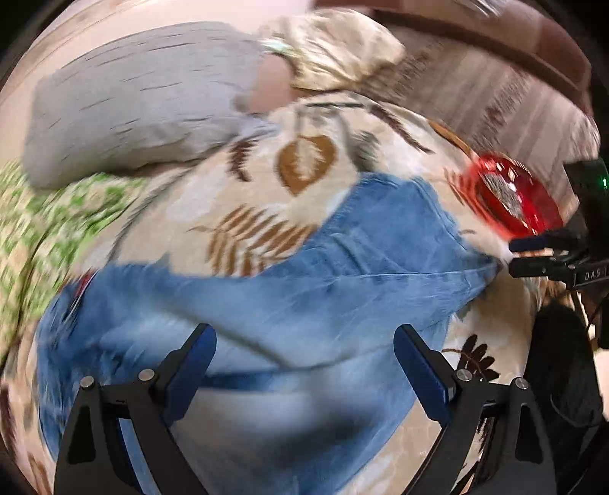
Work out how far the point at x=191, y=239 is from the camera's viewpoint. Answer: It's 28.3 centimeters away.
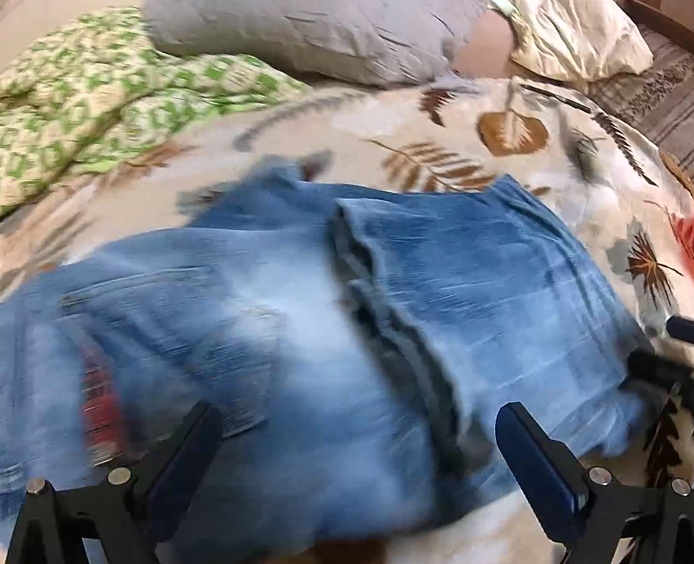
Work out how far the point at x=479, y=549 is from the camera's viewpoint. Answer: It's 11.5 centimeters away.
